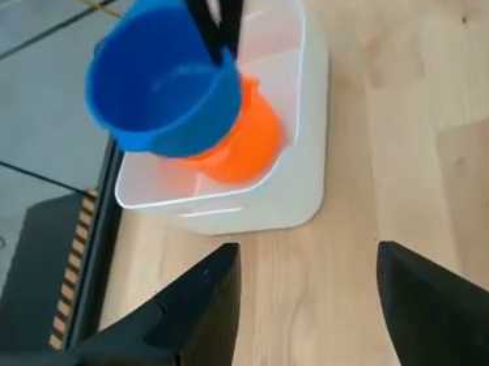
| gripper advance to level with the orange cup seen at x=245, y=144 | 8.1 inches. |
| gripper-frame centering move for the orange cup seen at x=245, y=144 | Left 1.3 inches and down 0.8 inches. |
